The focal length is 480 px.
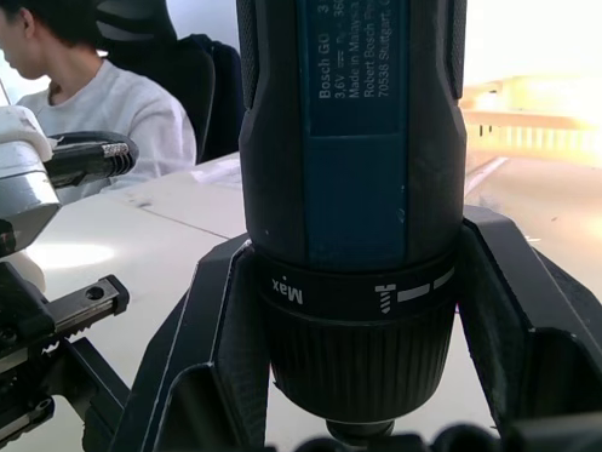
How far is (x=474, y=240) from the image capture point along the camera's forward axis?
0.07m

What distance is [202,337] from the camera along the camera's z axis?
6.5 cm

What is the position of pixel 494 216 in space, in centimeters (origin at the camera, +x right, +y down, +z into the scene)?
(3.3, -0.2, 8.0)

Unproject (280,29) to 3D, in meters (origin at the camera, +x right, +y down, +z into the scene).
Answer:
(-0.003, -0.027, 0.064)

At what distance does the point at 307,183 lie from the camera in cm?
6.9

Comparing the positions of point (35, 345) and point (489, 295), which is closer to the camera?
point (489, 295)

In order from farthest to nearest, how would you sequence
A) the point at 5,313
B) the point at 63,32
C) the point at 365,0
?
the point at 63,32 > the point at 5,313 > the point at 365,0

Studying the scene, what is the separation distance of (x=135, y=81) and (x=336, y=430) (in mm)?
943

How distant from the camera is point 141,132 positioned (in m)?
0.91

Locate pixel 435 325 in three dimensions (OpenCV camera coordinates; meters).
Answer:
(0.023, 0.017, 0.081)

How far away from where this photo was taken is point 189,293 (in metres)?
0.07

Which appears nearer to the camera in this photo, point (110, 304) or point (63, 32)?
point (110, 304)

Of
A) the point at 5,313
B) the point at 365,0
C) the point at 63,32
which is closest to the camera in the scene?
the point at 365,0

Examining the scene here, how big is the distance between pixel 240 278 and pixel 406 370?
0.108 ft

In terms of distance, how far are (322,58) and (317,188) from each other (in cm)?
1.8

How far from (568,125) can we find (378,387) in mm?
398

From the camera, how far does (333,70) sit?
64mm

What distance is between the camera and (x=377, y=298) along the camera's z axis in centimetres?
7.4

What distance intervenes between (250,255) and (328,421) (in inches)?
1.53

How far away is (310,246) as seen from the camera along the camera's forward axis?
73 millimetres

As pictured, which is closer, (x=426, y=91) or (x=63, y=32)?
(x=426, y=91)

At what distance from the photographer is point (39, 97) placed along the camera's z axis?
94.7 cm
